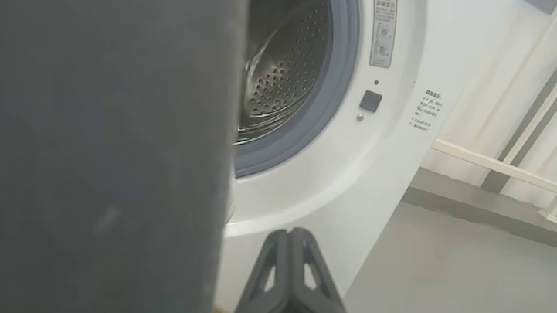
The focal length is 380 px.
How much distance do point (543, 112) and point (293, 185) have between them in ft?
3.75

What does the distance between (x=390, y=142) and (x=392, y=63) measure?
0.296 ft

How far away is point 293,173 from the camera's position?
47.4 cm

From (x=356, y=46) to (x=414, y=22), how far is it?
6.4cm

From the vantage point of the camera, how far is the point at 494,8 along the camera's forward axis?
1.241 feet

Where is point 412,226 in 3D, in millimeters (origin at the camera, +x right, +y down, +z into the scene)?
(415, 217, 1154)

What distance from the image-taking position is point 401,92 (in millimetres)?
425

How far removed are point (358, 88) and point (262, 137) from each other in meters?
0.13

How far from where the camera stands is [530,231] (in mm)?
1328

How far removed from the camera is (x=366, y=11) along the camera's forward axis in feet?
1.28

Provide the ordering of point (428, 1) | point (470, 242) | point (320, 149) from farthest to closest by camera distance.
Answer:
point (470, 242), point (320, 149), point (428, 1)

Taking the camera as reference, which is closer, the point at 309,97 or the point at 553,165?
the point at 309,97

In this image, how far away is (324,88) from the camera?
426mm

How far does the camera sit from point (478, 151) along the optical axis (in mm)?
1354

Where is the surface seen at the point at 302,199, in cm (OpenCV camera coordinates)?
(3.1, 5.5, 48.5)

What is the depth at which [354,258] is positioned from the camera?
52.4 centimetres

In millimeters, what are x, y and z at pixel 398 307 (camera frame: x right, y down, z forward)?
(265, 335, 816)

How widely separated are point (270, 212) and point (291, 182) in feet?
0.17

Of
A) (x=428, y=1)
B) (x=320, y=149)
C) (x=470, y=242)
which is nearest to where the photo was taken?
(x=428, y=1)

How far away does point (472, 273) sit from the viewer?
1024 millimetres

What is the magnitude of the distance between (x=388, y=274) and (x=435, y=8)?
0.70 meters

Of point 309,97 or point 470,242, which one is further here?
point 470,242

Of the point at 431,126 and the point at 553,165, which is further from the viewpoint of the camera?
the point at 553,165
